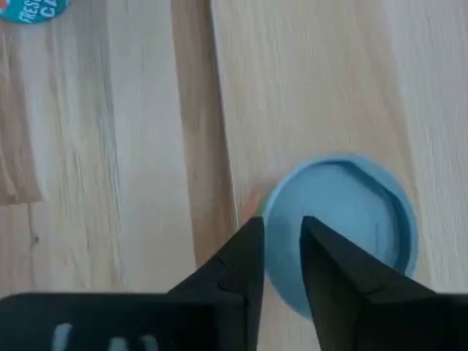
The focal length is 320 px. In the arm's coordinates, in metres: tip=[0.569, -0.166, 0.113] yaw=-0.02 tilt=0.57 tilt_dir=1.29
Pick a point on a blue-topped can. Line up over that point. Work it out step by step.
Blue-topped can: pixel (28, 15)
Going straight down, the gripper lands at: (279, 231)
Offset right in the picture ≈ -0.141 m
Offset up in the picture ≈ 0.136 m
Picture right, in the arm's axes = (cos(yaw), sin(yaw)) = (cos(-0.02), sin(-0.02)) = (1.000, -0.020)
Picture up, in the arm's axes = (-sin(yaw), cos(yaw)) = (0.020, 1.000)
Move = offset right × picture right + offset up × picture up = -0.141 × (1.000, -0.020) + 0.136 × (0.020, 1.000) = (-0.138, 0.139) m
Goal = tip + move = (0.569, -0.166) + (-0.138, 0.139) = (0.431, -0.027) m
Length of the move = √((-0.138)² + 0.139²) = 0.196 m
Already lined up (within 0.02 m)? 0.196 ≥ 0.02, so no
